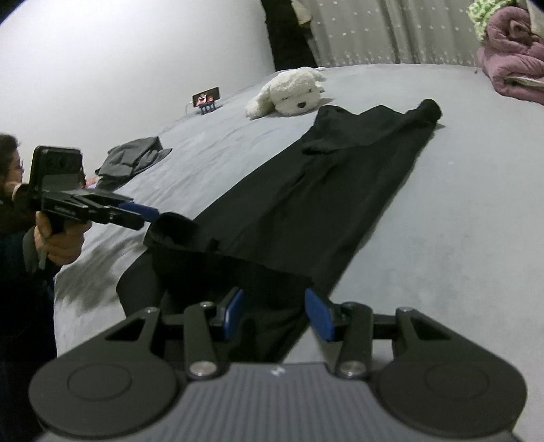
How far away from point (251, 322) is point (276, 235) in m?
0.10

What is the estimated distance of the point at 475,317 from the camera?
0.401 ft

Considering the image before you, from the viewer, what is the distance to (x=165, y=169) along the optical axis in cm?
57.1

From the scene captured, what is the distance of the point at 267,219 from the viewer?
0.26 metres

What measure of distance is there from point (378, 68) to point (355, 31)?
1.42 metres

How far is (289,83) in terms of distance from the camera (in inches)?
21.72

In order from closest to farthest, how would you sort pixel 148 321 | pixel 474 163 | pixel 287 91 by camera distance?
pixel 148 321 → pixel 474 163 → pixel 287 91

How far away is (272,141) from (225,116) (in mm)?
510

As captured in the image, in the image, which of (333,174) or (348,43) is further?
(348,43)

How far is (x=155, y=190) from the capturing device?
1.551 feet

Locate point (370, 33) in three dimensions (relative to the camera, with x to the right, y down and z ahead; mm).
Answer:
(871, -1880, 1685)

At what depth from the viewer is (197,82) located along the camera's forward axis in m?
1.80

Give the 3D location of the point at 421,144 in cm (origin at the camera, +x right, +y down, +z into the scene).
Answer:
(20.2, -12.7, 29.9)

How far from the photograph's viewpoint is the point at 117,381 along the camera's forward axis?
0.137 ft

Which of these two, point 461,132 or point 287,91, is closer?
point 461,132

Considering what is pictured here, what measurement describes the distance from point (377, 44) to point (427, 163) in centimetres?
235.8

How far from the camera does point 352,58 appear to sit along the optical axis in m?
2.01

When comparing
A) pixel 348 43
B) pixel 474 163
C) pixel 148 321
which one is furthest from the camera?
pixel 348 43

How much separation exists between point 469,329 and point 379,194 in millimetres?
155

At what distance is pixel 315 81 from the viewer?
22.56 inches

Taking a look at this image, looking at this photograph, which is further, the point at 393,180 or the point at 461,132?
the point at 461,132

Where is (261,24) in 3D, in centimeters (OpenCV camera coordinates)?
(-17.0, -222.8, 200.7)

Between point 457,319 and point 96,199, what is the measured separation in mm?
397
